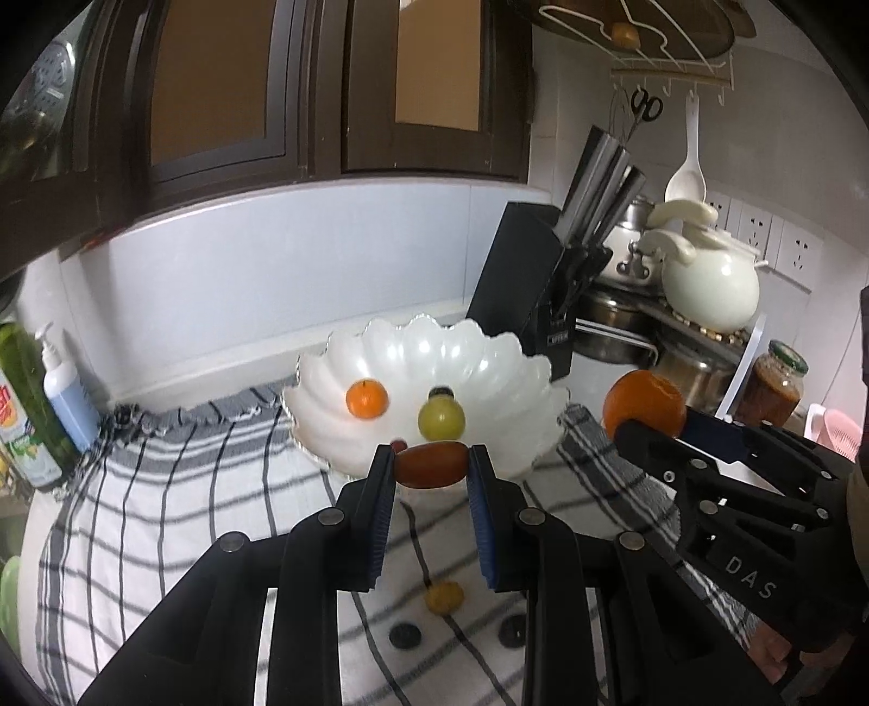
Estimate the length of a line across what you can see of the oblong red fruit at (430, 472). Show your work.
True size ≈ 1.7 cm
Endpoints: (430, 443), (431, 489)
Apparent size = sqrt((431 - 430)^2 + (489 - 443)^2) = 46 px
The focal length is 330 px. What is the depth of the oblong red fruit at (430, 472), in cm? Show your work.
Depth = focal length * true size / apparent size = 330 * 1.7 / 46 = 12.2 cm
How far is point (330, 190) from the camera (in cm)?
35.1
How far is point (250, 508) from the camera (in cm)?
25.7
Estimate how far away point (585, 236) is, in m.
0.318
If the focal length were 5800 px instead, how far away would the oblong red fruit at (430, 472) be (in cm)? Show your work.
Depth = focal length * true size / apparent size = 5800 * 1.7 / 46 = 214.3 cm
